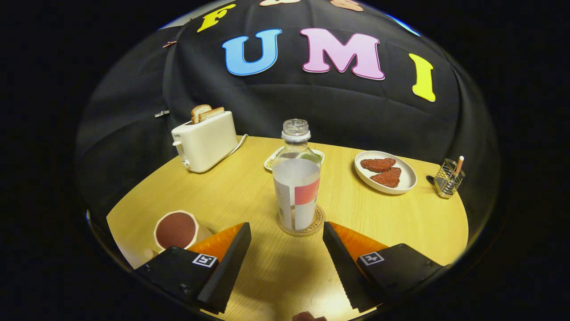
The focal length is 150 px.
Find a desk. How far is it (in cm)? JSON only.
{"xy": [249, 187], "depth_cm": 34.2}
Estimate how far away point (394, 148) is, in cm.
54.8
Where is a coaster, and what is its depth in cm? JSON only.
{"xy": [317, 223], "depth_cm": 23.3}
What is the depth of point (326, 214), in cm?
25.4
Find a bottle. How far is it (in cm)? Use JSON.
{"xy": [296, 178], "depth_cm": 15.1}
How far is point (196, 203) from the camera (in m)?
0.296
